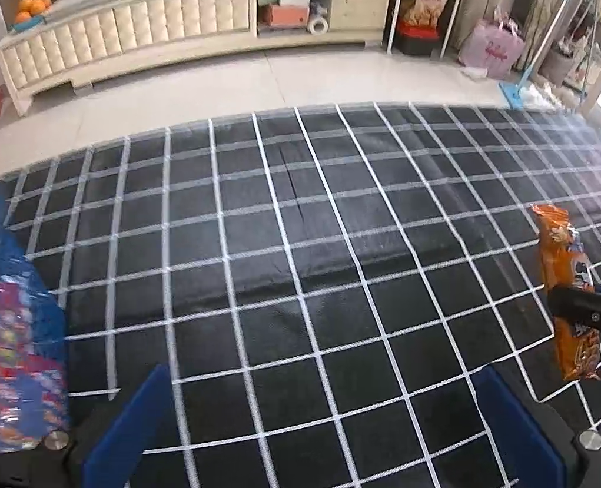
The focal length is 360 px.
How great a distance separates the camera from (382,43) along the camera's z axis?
150.2cm

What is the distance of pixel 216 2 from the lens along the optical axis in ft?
3.856

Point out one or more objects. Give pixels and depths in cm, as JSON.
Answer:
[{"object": "long white cabinet", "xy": [175, 21], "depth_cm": 119.1}, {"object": "pink bag", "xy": [493, 47], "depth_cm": 134.3}]

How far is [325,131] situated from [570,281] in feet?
0.989

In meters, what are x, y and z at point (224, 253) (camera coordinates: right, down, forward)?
(-0.063, 0.008, 0.293)

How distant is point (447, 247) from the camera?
0.994 ft

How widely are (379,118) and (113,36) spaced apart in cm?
132.1

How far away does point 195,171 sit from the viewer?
1.151 feet

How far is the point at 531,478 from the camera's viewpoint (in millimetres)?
62

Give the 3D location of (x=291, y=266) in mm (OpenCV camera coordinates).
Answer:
(-7, 18, 287)

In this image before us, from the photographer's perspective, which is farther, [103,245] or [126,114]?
[126,114]

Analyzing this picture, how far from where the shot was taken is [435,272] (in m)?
0.286

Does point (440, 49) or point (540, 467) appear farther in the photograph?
point (440, 49)

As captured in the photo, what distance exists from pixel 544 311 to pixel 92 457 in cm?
33.4

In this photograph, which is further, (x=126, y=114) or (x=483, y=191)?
(x=126, y=114)

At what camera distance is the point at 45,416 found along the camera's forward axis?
0.161 metres

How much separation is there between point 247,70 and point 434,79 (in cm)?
79.6

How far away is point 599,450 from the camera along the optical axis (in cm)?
5.0
